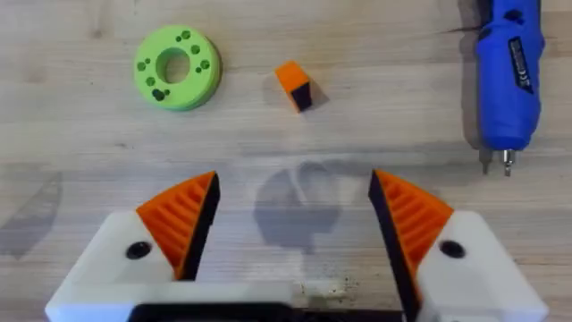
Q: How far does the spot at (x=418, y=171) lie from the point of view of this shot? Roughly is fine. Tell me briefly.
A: Close to 0.33m.
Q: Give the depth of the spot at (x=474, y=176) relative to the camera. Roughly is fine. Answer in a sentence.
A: The depth is 0.33m.
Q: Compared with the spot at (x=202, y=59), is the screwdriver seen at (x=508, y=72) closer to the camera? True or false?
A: true
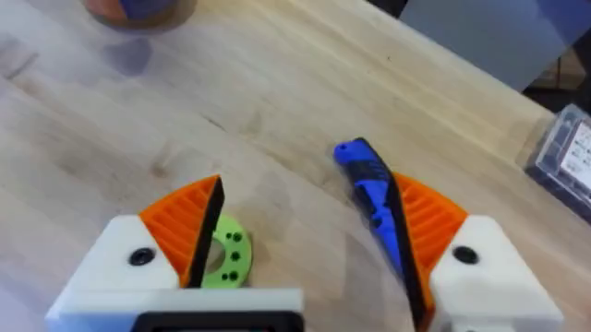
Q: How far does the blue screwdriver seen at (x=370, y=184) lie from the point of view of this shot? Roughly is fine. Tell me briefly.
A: Close to 0.38m.
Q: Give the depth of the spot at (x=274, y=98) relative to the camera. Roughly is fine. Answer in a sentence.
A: The depth is 0.43m.
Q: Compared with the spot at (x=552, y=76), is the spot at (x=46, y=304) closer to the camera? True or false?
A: true
